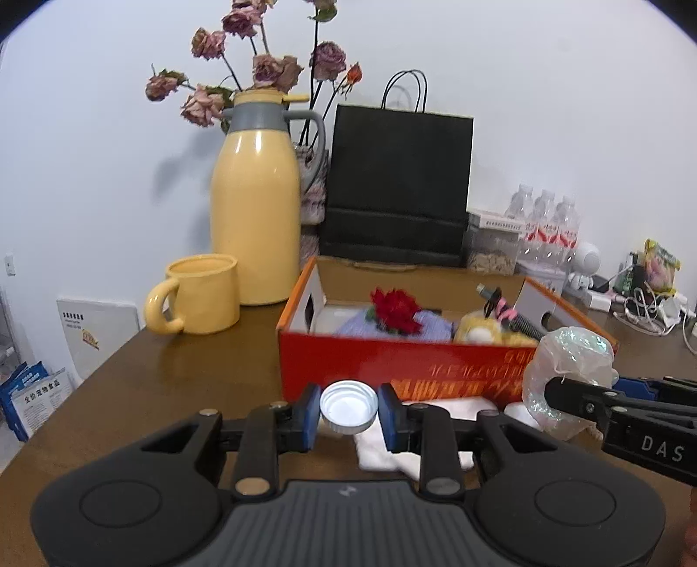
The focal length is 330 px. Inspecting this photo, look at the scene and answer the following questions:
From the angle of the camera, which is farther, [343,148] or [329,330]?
[343,148]

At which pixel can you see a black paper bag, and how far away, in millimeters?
(398,187), 548 millimeters

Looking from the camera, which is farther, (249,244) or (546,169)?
(546,169)

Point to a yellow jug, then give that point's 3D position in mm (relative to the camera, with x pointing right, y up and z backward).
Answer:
(257,222), at (-126, 126, -417)

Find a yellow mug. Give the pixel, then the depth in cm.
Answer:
[200,294], 35.0 cm

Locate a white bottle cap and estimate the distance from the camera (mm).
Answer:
(348, 404), 138 mm

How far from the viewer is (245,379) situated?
0.299m

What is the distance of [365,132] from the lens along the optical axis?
1.695ft

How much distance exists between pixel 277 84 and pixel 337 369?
0.447 metres

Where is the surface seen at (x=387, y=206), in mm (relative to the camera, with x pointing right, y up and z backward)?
(70, 197, -562)

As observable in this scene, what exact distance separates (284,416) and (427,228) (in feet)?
1.731

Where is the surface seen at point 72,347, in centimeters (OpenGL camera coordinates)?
(-102.9, -12.1, -86.8)

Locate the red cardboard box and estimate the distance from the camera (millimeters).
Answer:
[392,366], 246 millimeters

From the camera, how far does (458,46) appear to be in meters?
0.502

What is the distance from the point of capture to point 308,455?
21.8 centimetres

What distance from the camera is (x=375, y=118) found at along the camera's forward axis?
50.7 centimetres

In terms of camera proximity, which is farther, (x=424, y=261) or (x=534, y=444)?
(x=424, y=261)

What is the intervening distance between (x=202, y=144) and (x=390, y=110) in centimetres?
43.2

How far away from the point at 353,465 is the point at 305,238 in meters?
0.469

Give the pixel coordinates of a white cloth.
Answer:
(390,459)

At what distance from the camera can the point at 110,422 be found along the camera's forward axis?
21.3 cm

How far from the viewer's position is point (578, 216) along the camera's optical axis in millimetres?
631

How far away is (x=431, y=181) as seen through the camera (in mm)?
535
